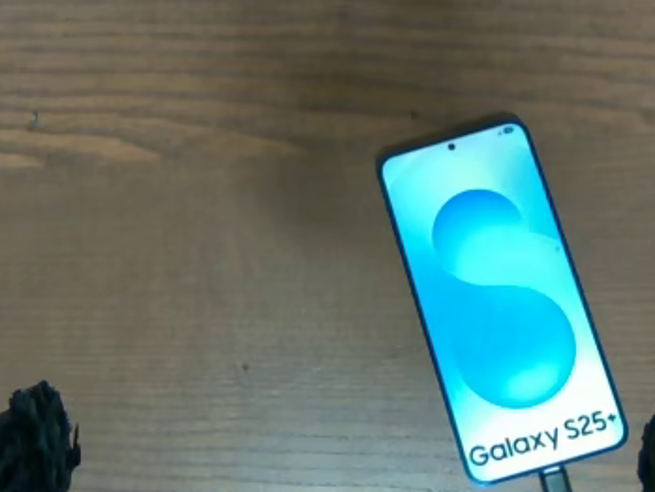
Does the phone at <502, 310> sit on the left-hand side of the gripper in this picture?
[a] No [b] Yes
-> a
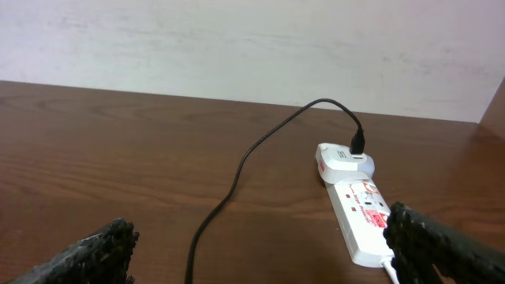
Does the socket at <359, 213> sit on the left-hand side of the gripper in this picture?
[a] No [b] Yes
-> a
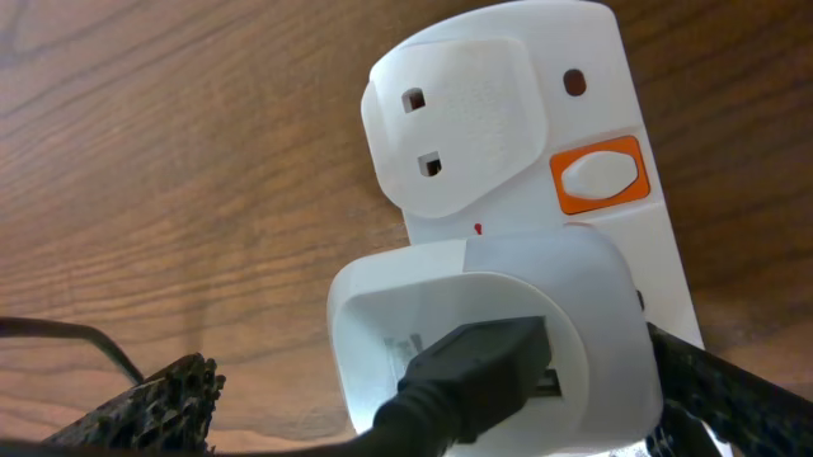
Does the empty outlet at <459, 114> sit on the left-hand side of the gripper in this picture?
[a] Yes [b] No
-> b
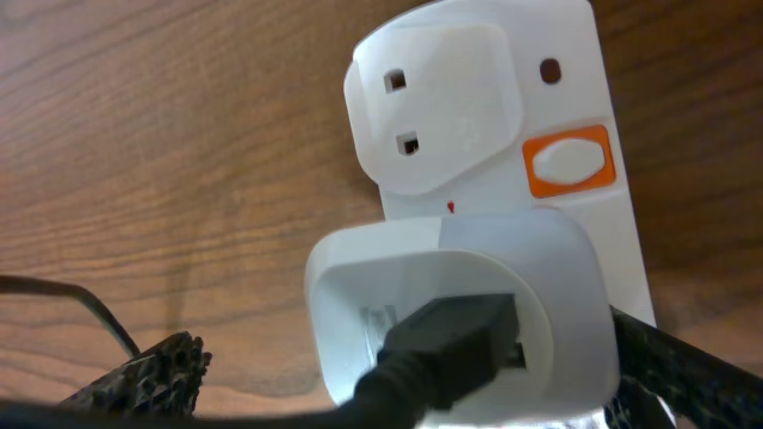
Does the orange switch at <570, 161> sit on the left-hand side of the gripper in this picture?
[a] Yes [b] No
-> b
